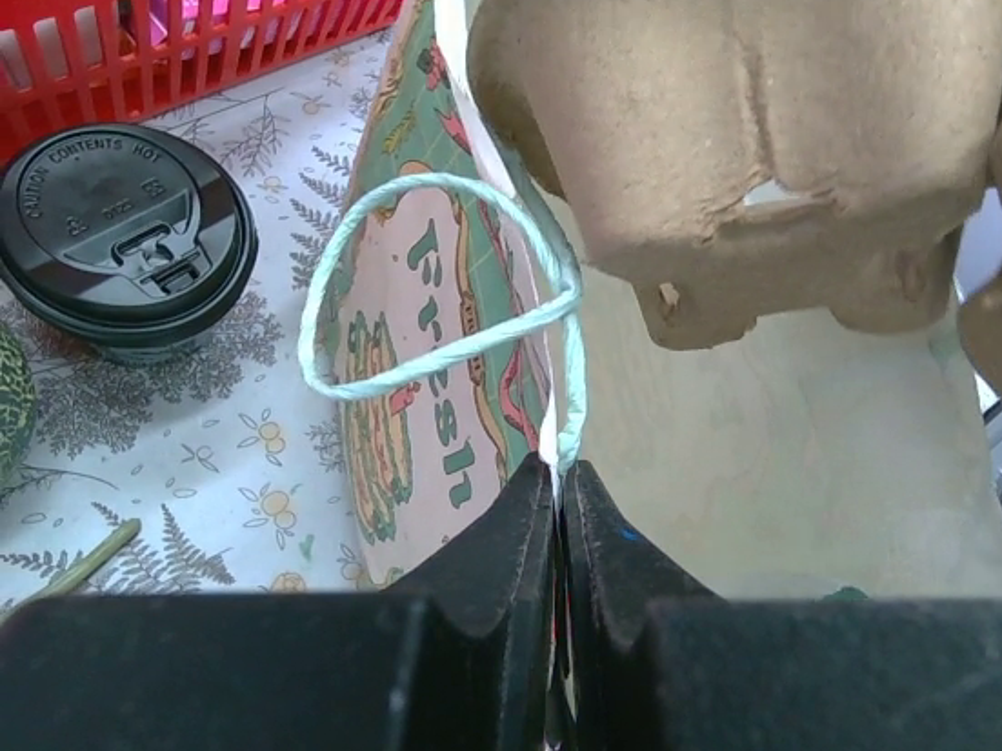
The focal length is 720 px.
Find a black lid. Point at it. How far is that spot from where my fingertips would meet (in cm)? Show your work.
Where the fingertips would meet: at (561, 472), depth ≈ 14.9 cm
Black lid: at (128, 230), depth ≈ 26.7 cm
Forward = object depth − fingertip depth = 26.7 − 14.9 = 11.8 cm
Right of the fingertips ≈ -16.5 cm
Down from the fingertips ≈ -7.7 cm
Total distance = √(forward² + right² + down²) = √(11.8² + (-16.5)² + (-7.7)²) = 21.7 cm
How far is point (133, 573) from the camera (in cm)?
32.3
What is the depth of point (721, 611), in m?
0.033
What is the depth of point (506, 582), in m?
0.082
